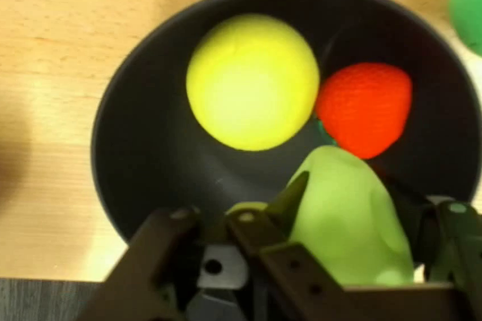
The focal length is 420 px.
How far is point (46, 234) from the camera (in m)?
0.297
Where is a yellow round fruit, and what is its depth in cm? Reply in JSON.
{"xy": [253, 82], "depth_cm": 16.6}
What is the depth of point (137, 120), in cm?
20.3
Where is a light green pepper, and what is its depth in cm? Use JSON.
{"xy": [348, 223], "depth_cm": 12.2}
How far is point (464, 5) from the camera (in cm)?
16.6
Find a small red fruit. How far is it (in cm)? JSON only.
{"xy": [366, 110], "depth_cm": 19.0}
